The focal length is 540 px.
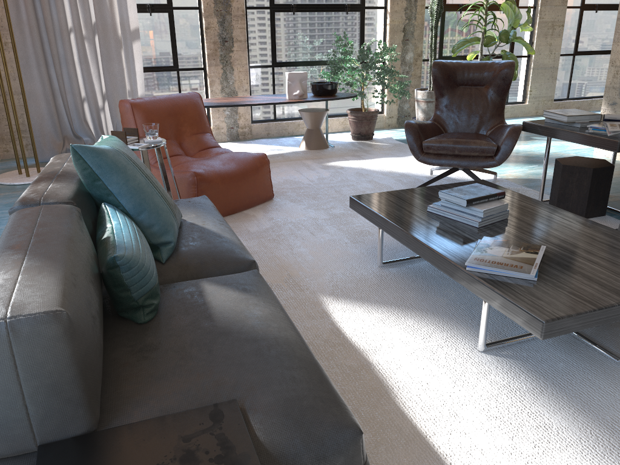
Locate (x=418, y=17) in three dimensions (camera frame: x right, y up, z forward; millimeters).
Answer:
(1332, 2638, 6582)

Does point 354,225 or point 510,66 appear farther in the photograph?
point 510,66

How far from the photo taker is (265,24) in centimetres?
607

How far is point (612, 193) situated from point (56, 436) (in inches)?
163

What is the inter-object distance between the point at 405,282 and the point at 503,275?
2.31ft

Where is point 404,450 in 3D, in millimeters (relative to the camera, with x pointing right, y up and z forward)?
(282, -655, 1610)

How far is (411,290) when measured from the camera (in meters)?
2.57

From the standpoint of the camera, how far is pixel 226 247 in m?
2.16

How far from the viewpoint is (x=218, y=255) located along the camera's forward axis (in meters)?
2.09

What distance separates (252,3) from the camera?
5948 millimetres

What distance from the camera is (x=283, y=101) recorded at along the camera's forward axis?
5314 millimetres

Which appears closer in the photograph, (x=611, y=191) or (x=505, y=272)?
(x=505, y=272)

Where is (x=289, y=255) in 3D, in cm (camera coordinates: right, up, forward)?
(-11, -13, 300)

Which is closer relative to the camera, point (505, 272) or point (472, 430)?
point (472, 430)

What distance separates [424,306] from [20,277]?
1.71 metres

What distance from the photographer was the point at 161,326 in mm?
1580

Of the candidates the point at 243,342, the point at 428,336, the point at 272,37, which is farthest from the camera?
the point at 272,37

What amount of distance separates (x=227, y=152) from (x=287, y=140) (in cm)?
225

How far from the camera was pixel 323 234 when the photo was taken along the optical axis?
3.32 meters

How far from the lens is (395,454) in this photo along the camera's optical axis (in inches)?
62.8

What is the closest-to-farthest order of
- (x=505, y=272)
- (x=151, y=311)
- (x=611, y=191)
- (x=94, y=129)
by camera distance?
(x=151, y=311)
(x=505, y=272)
(x=611, y=191)
(x=94, y=129)

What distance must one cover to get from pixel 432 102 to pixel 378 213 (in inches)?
161

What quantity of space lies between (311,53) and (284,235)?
3.72 meters
